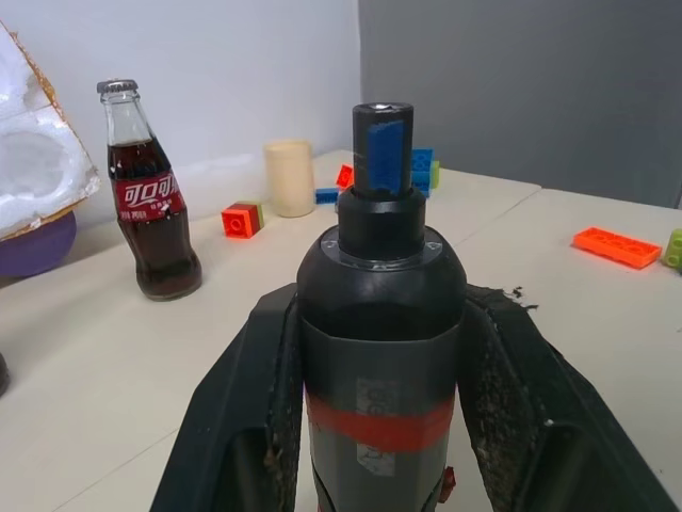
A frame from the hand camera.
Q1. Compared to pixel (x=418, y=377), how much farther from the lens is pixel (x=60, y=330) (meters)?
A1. around 0.272 m

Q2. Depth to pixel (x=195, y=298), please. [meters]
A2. around 0.386 m

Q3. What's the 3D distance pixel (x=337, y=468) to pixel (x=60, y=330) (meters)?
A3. around 0.351 m

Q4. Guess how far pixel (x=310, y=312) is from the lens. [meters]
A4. around 0.078 m

